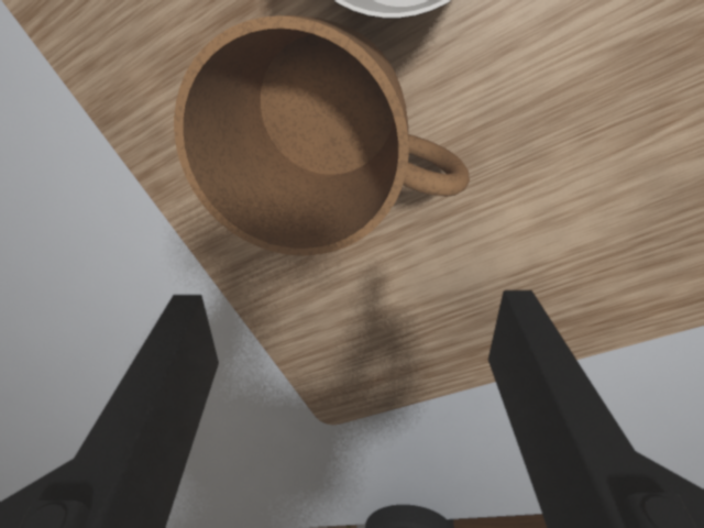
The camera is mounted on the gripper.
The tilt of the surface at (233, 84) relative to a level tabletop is 86 deg.
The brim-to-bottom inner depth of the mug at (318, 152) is 8.7 cm.
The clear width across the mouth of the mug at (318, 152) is 8.8 cm.
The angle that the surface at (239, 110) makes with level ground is 85 deg.
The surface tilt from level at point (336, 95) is 0 deg.
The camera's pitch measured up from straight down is 31 deg.
